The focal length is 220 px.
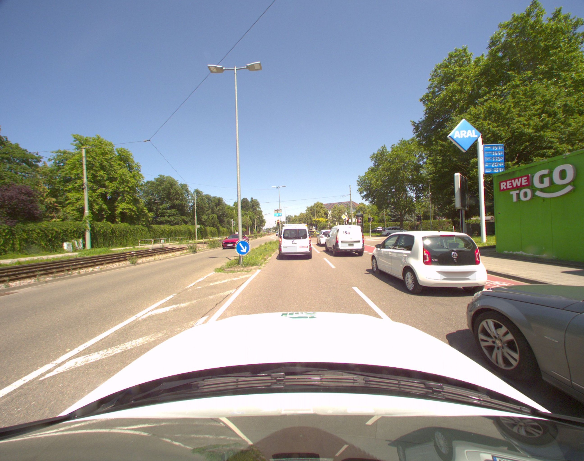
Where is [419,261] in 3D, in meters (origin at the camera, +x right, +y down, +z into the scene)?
(2.82, 0.73, 5.02)

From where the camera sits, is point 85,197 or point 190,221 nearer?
point 85,197

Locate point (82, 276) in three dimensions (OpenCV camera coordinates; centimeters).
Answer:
(-876, 191, 896)

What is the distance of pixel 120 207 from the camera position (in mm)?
28169

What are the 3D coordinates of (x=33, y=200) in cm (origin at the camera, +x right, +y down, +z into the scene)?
(-2223, -236, 1850)

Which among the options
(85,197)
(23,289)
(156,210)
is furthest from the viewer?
(156,210)

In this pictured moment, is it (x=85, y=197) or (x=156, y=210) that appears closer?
(x=85, y=197)

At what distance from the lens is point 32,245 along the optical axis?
17961 mm

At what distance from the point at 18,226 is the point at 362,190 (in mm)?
47298

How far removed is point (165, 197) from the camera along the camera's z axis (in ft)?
154

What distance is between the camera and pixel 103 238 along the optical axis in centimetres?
2481

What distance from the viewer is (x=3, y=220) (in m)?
16.4

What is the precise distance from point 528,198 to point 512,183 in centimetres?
91

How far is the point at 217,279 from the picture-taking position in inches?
277

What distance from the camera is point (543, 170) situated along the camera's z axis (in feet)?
27.3

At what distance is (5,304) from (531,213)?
17.2 m

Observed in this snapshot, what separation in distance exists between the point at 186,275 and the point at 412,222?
6608cm

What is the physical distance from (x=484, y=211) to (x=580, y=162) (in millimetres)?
7055

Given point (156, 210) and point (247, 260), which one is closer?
point (247, 260)

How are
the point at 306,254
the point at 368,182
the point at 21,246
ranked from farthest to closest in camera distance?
the point at 368,182, the point at 21,246, the point at 306,254

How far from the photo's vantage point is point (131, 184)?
28.7 m

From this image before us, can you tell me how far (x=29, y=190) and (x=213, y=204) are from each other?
53355 mm

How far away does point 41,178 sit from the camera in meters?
32.2
